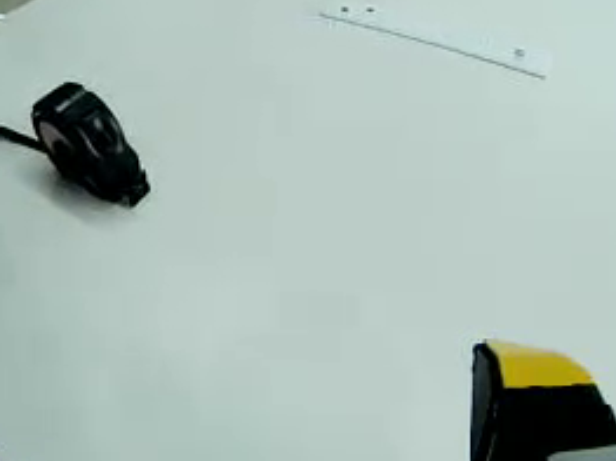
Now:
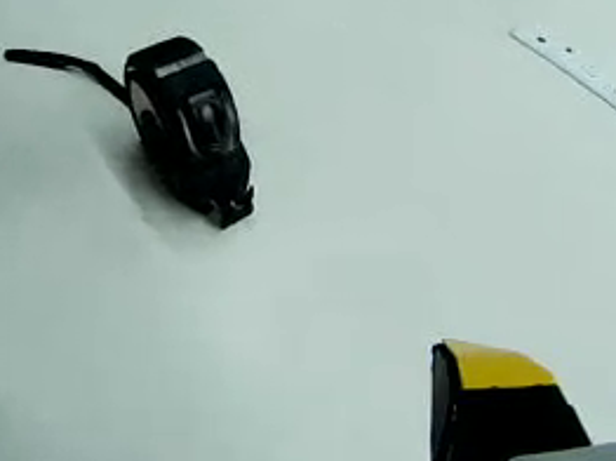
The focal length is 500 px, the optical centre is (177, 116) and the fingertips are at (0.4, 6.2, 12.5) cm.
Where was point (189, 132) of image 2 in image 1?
[89, 142]
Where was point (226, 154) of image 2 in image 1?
[119, 153]
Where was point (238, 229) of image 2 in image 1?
[144, 204]
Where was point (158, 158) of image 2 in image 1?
[73, 173]
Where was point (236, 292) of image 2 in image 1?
[155, 244]
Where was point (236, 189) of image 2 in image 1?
[133, 176]
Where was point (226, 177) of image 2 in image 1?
[124, 170]
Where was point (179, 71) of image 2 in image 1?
[72, 104]
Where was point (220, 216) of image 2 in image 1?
[128, 198]
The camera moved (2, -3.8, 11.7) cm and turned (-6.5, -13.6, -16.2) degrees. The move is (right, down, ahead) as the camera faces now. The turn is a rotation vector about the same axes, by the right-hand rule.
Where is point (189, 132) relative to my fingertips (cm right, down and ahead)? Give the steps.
In image 1: (89, 142)
Lens distortion: small
Corrected for the turn = (89, 142) rotated by (6.5, 13.6, 16.2) degrees = (211, 77)
Shift in y = 77 - 132 = -55 px
Pixels from centre = 77 - 116 = -39 px
Depth = (focal length * move down - pixels from centre * move ahead) / shift = (500 * (-3.8) - (-39) * 11.7) / (-55) = (-1900 - (-456.3)) / (-55) = -1443.7 / (-55) = 26.2 cm
Right of the camera = (x - centre x) * depth / focal length = (189 - 177) * 26.2 / 500 = 0.6 cm
Down from the camera = (y - centre y) * depth / focal length = (132 - 116) * 26.2 / 500 = 0.8 cm
Offset = (right, down, depth) - fingertips = (0.6, 0.8, 26.2) - (0.4, 6.2, 12.5) = (0.2, -5.4, 13.7) cm
Between the fingers? no
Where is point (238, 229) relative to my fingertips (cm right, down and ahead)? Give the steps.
In image 1: (144, 204)
Lens distortion: small
Corrected for the turn = (144, 204) rotated by (6.5, 13.6, 16.2) degrees = (246, 151)
Shift in y = 151 - 229 = -78 px
Pixels from centre = 151 - 116 = 35 px
Depth = (focal length * move down - pixels from centre * move ahead) / shift = (500 * (-3.8) - 35 * 11.7) / (-78) = (-1900 - 409.5) / (-78) = -2309.5 / (-78) = 29.6 cm
Right of the camera ~ 3.7 cm
Down from the camera ~ 6.9 cm
Offset = (right, down, depth) - fingertips = (3.7, 6.9, 29.6) - (0.4, 6.2, 12.5) = (3.3, 0.7, 17.1) cm
Between the fingers? no
